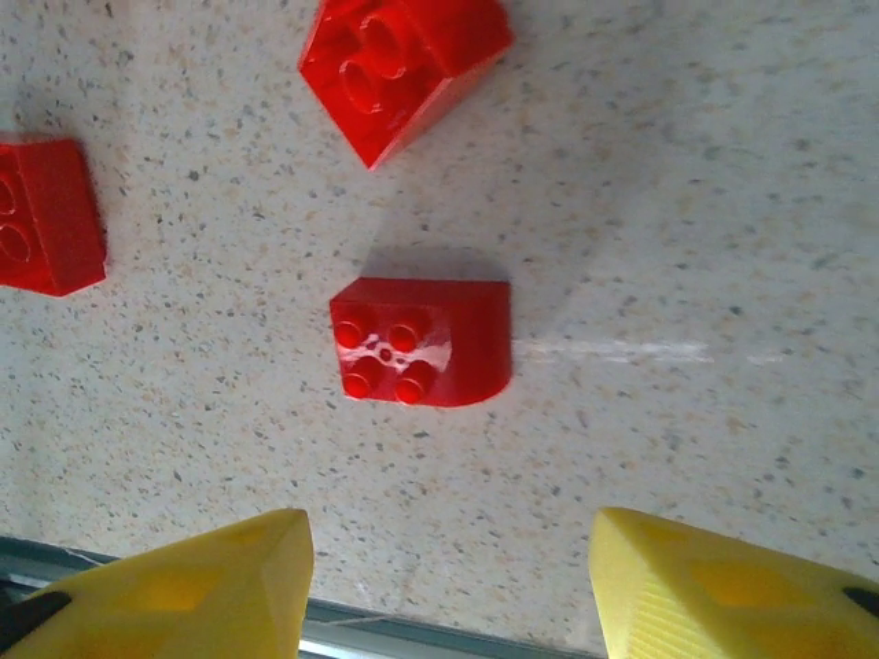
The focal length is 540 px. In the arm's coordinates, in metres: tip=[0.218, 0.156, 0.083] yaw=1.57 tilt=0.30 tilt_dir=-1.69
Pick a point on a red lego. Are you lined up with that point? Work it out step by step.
Red lego: at (419, 342)
Where the gripper would land: (523, 350)
Error right in the picture ~ -0.024 m
Error up in the picture ~ 0.010 m
Picture right, in the arm's axes = (cos(yaw), sin(yaw)) = (cos(1.57), sin(1.57)) = (0.001, 1.000)
Picture up, in the arm's axes = (-sin(yaw), cos(yaw)) = (-1.000, 0.001)
Move = error right * picture right + error up * picture up = -0.024 * (0.001, 1.000) + 0.010 * (-1.000, 0.001) = (-0.010, -0.024) m
Target = tip + move = (0.218, 0.156) + (-0.010, -0.024) = (0.208, 0.132) m
Distance to move = sqrt((-0.010)**2 + (-0.024)**2) = 0.026 m
Lined up (within 0.02 m)? 0.026 >= 0.02, so no
